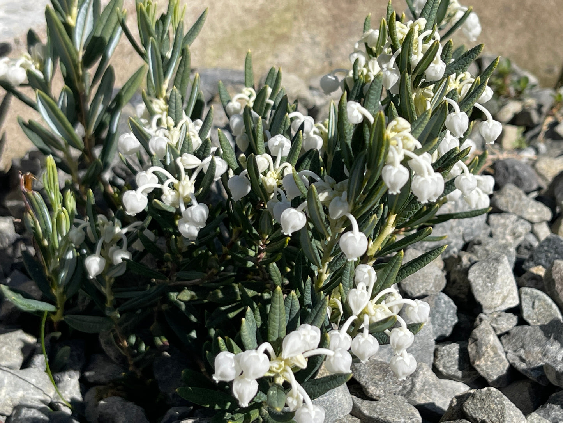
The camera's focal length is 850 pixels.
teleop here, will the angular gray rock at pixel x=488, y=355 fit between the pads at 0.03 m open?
Yes.
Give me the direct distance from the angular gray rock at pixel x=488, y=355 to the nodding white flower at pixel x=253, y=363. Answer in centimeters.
10.1
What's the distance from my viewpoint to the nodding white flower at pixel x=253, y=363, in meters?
0.172
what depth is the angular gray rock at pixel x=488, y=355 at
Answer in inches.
9.7
